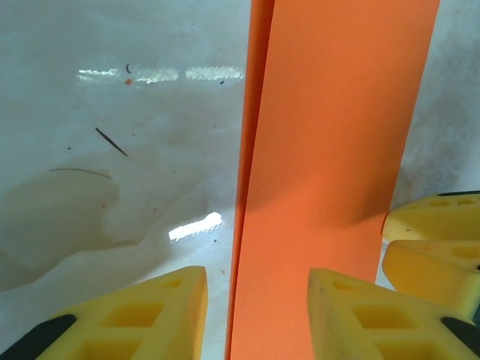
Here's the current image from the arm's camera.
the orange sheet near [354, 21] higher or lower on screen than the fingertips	Higher.
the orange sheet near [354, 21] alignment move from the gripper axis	Right: 3.5 centimeters and up: 6.6 centimeters.
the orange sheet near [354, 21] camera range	11.9 centimeters.
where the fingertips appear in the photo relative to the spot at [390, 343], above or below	Above.
